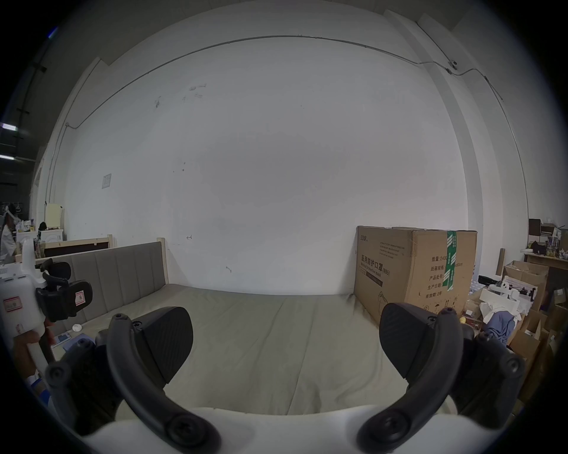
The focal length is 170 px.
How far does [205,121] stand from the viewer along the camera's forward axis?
1152 mm

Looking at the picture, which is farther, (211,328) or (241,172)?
(241,172)

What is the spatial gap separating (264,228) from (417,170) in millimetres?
1348

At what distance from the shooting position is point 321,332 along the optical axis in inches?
26.36

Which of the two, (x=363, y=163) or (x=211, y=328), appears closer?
(x=211, y=328)

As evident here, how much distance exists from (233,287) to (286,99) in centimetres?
154.5

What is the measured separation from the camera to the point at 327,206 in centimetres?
113.0

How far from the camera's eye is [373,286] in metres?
0.828

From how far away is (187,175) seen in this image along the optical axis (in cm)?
116.8

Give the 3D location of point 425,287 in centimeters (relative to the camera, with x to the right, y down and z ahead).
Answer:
(59.6, 25.2, 51.1)

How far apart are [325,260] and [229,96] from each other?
158.0 cm

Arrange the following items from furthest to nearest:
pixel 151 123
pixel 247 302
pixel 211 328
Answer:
pixel 151 123 → pixel 247 302 → pixel 211 328

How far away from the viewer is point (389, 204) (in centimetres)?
110.1

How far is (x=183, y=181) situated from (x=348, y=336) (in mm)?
1503

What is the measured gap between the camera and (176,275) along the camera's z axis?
1.188m

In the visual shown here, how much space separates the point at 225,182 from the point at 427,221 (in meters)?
1.653

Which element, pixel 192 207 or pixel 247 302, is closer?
pixel 247 302

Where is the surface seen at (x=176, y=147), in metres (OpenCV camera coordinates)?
(-0.928, -0.690, 1.167)

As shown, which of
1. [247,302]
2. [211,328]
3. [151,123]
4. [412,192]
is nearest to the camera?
[211,328]

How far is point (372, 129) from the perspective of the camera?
1.085 m

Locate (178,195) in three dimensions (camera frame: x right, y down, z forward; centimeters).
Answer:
(-84.8, -25.9, 117.4)

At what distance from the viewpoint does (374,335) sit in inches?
23.52

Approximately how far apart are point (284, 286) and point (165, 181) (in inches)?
51.26
